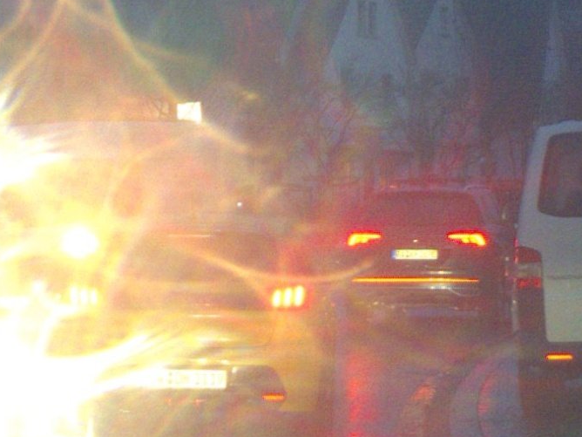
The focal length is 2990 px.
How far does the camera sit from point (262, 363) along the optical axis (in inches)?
690

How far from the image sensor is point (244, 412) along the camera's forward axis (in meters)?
17.5

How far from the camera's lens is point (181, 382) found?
1747cm

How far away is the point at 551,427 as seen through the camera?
63.5 feet

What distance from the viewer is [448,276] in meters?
33.8

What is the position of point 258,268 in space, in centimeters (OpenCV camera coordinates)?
(-19, 29, 1761)

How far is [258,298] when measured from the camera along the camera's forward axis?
1754 centimetres

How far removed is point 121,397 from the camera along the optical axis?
689 inches

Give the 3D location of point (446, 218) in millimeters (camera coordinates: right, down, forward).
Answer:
(1765, -3, 33879)

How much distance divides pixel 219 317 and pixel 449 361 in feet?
54.2

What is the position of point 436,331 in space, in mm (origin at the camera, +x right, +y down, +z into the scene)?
(1646, 1259, 33770)

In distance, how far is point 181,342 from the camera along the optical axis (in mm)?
17548

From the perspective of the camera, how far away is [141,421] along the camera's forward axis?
57.7ft
